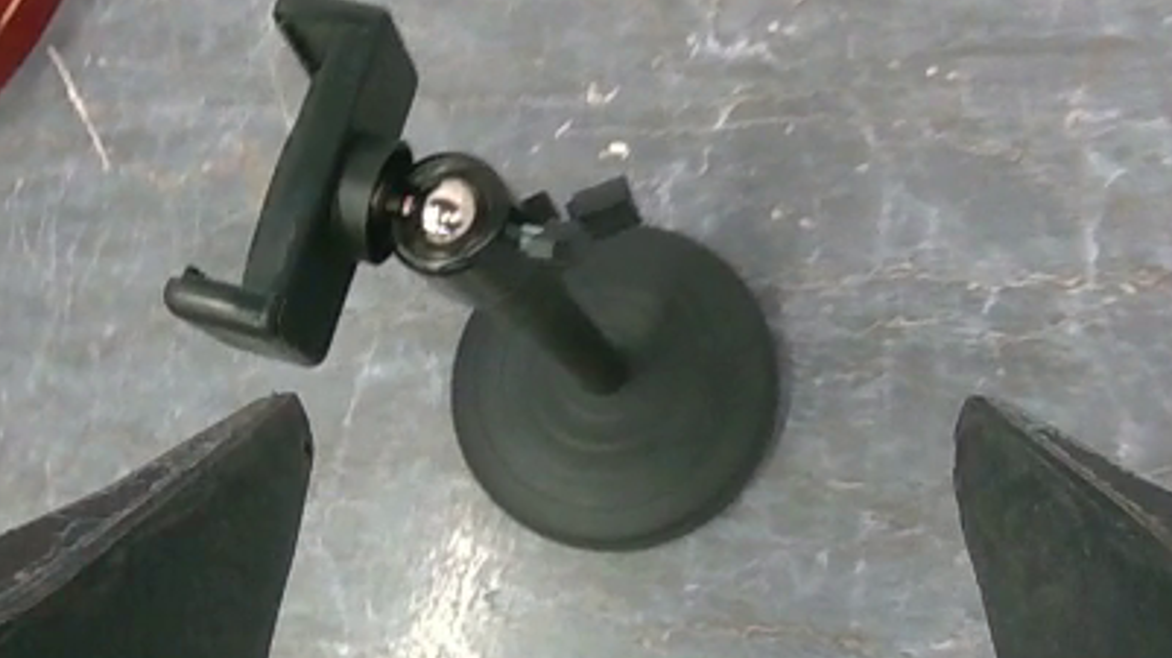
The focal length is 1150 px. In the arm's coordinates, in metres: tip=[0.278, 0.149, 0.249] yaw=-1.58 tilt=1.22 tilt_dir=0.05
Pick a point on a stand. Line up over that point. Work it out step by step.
Stand: pixel (621, 358)
Going straight down, the gripper lands at: (764, 570)
Gap right in the picture ~ -0.042 m
Gap up in the picture ~ 0.066 m
Picture right, in the arm's axes = (cos(yaw), sin(yaw)) = (cos(-1.58), sin(-1.58)) = (-0.009, -1.000)
Picture up, in the arm's axes = (-sin(yaw), cos(yaw)) = (1.000, -0.009)
Move = gap right * picture right + gap up * picture up = -0.042 * (-0.009, -1.000) + 0.066 * (1.000, -0.009) = (0.066, 0.041) m
Target = tip + move = (0.278, 0.149) + (0.066, 0.041) = (0.344, 0.190) m
Length of the move = sqrt(0.066**2 + 0.041**2) = 0.078 m
Lined up to begin with (within 0.02 m)? 0.078 >= 0.02, so no
